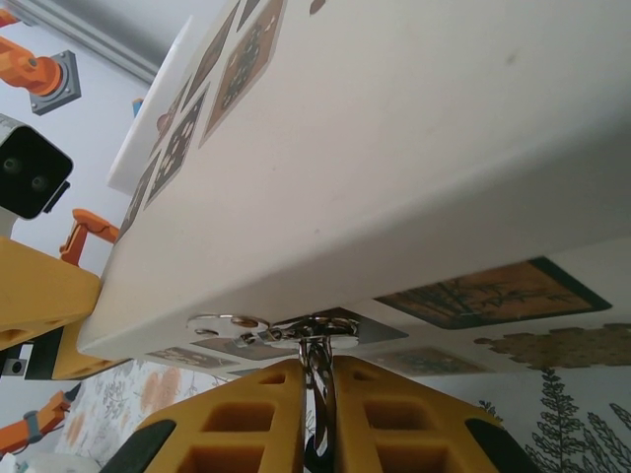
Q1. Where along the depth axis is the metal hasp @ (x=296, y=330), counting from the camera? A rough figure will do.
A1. 8 cm

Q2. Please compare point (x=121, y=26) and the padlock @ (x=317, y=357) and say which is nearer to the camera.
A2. the padlock @ (x=317, y=357)

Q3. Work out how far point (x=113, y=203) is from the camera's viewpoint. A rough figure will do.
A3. 68 cm

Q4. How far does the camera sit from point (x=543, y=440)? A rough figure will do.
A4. 9 cm

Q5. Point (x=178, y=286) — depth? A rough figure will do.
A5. 8 cm

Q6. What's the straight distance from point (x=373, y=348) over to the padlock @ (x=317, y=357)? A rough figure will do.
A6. 2 cm

